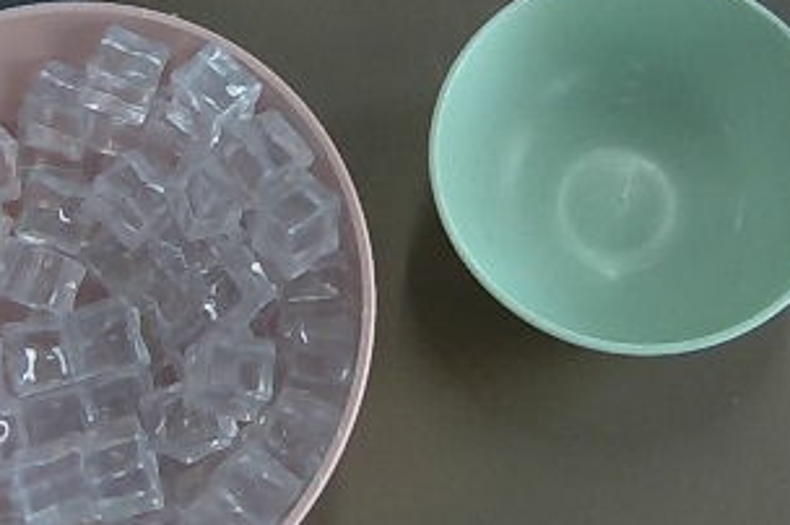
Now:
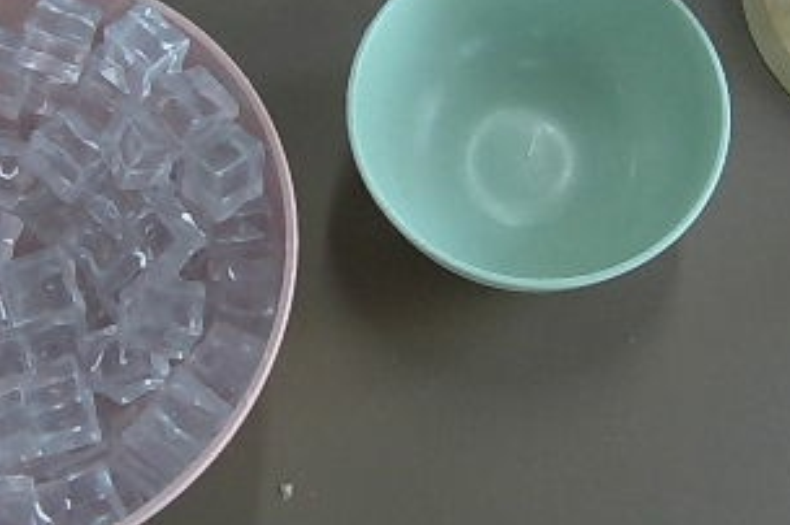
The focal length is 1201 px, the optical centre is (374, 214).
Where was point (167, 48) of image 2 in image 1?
[238, 92]
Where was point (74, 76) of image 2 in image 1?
[139, 118]
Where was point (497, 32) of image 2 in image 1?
[592, 65]
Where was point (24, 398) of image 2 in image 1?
[84, 462]
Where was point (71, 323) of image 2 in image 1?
[135, 376]
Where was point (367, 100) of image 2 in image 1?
[451, 140]
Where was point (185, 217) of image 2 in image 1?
[255, 267]
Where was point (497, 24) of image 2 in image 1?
[593, 57]
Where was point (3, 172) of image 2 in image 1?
[65, 216]
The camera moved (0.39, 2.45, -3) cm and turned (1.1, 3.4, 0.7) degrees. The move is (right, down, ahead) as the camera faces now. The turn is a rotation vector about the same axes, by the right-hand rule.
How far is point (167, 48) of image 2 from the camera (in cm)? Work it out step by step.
In image 1: (238, 92)
Lens distortion: small
Without the rotation = (238, 92) rotated by (-1.1, -3.4, -0.7) degrees = (164, 116)
Disparity in y = 116 - 48 = 68 px
Pixels from centre = 116 - 214 = -98 px
Depth = (focal length * move down - pixels from centre * move ahead) / disparity = (1201 * 2.45 - (-98) * (-3)) / 68 = (2942.45 - 294) / 68 = 2648.45 / 68 = 38.9 cm
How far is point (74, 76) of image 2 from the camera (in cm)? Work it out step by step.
In image 1: (139, 118)
Lens distortion: small
Without the rotation = (139, 118) rotated by (-1.1, -3.4, -0.7) degrees = (63, 143)
Disparity in y = 143 - 76 = 67 px
Pixels from centre = 143 - 214 = -71 px
Depth = (focal length * move down - pixels from centre * move ahead) / disparity = (1201 * 2.45 - (-71) * (-3)) / 67 = (2942.45 - 213) / 67 = 2729.45 / 67 = 40.7 cm
